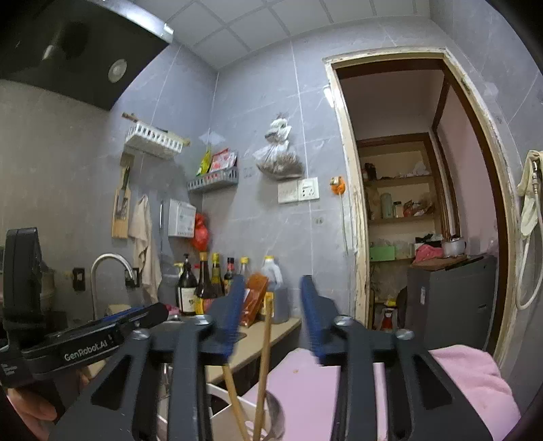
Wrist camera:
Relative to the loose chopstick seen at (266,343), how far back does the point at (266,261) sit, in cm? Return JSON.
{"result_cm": 64.6}

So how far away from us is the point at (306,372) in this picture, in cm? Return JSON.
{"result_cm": 35.6}

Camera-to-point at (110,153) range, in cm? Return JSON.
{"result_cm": 62.2}

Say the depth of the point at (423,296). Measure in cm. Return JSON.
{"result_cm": 88.0}

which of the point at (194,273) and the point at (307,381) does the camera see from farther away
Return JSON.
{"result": "point at (194,273)"}

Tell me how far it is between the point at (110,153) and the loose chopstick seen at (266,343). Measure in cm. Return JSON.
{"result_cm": 88.7}

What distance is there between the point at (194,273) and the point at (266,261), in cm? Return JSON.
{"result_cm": 34.6}

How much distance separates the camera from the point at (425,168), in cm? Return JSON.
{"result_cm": 160.6}

